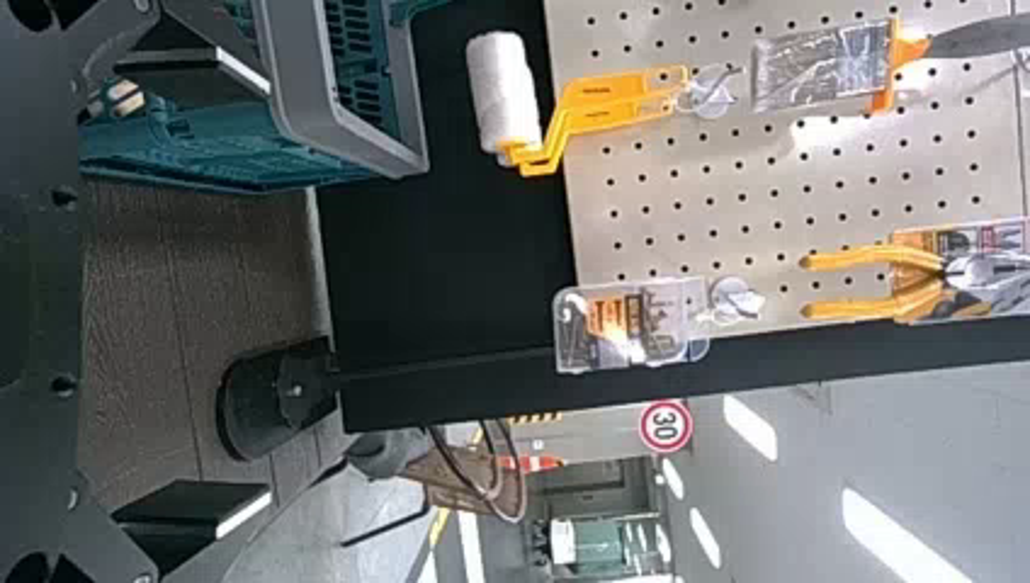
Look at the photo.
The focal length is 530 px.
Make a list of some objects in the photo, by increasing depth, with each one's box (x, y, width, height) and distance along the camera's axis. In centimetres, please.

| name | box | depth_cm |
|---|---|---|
| teal plastic basket | [80, 0, 318, 194] | 30.5 |
| white paint roller | [466, 32, 76, 133] | 37.5 |
| yellow handled pliers | [799, 245, 231, 78] | 40.1 |
| clear plastic tool package | [554, 277, 155, 97] | 40.4 |
| beige pegboard | [544, 0, 481, 335] | 47.5 |
| round speed limit sign | [639, 401, 53, 53] | 462.2 |

